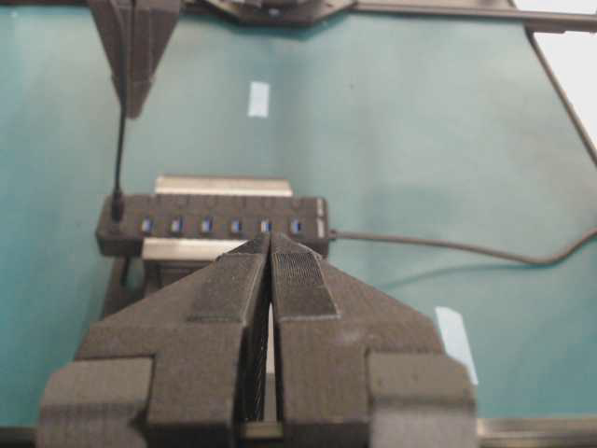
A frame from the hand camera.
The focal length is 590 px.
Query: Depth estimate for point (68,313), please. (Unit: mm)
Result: 414 mm.
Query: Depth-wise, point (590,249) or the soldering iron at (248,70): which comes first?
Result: This photo doesn't show any soldering iron.
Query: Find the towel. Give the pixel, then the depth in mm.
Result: No towel in view, so I can't say.
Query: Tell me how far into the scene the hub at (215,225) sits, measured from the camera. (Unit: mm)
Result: 410 mm.
